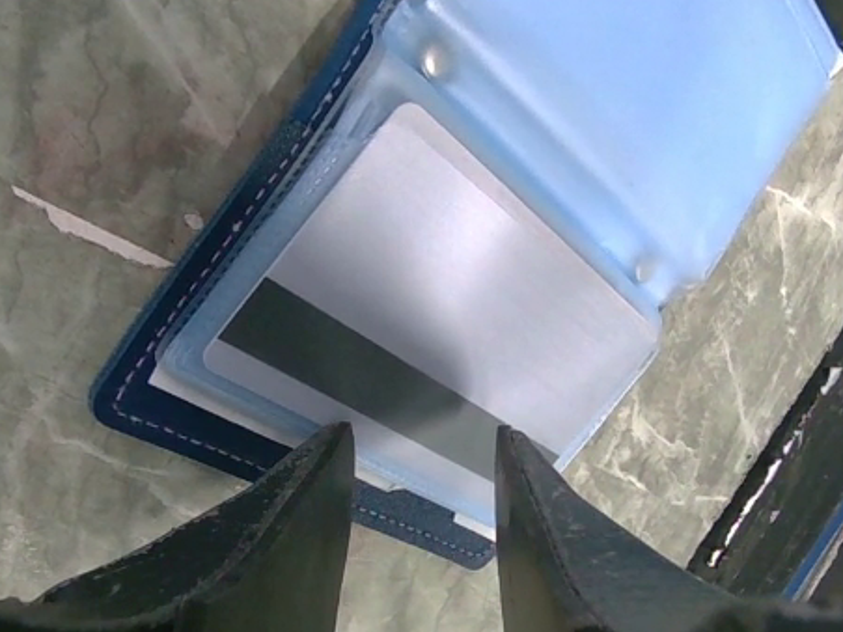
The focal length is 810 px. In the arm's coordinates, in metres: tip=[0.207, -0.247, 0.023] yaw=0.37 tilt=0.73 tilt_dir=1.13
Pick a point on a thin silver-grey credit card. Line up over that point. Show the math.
Thin silver-grey credit card: at (426, 325)
Where the gripper would land: (402, 427)
Gap right in the picture ≈ 0.004 m
Gap up in the picture ≈ 0.022 m
Picture right, in the arm's axes = (cos(yaw), sin(yaw)) = (cos(0.37), sin(0.37)) = (0.932, 0.362)
Picture up, in the arm's axes = (-sin(yaw), cos(yaw)) = (-0.362, 0.932)
Move = gap right × picture right + gap up × picture up = 0.004 × (0.932, 0.362) + 0.022 × (-0.362, 0.932) = (-0.004, 0.022) m
Goal = tip + move = (0.207, -0.247) + (-0.004, 0.022) = (0.203, -0.225) m
Length of the move = √((-0.004)² + 0.022²) = 0.022 m
Lined up before the move (within 0.02 m)? 0.022 ≥ 0.02, so no
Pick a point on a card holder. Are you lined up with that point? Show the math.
Card holder: at (513, 166)
Where the gripper would land: (402, 427)
Gap right in the picture ≈ 0.021 m
Gap up in the picture ≈ 0.049 m
Picture right, in the arm's axes = (cos(yaw), sin(yaw)) = (cos(0.37), sin(0.37)) = (0.932, 0.362)
Picture up, in the arm's axes = (-sin(yaw), cos(yaw)) = (-0.362, 0.932)
Move = gap right × picture right + gap up × picture up = 0.021 × (0.932, 0.362) + 0.049 × (-0.362, 0.932) = (0.002, 0.053) m
Goal = tip + move = (0.207, -0.247) + (0.002, 0.053) = (0.209, -0.194) m
Length of the move = √(0.002² + 0.053²) = 0.053 m
Lined up (within 0.02 m)? 0.053 ≥ 0.02, so no
